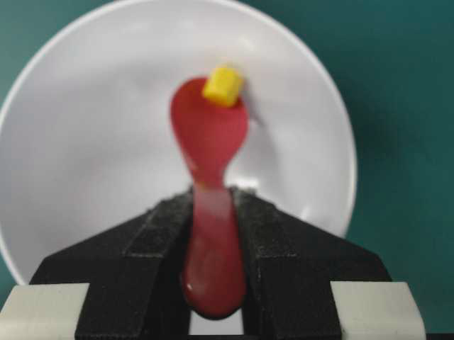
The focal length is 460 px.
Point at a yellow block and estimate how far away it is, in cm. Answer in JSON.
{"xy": [221, 90], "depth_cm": 20.9}
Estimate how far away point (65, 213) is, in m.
0.22
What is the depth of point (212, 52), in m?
0.22
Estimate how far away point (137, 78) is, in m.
0.24
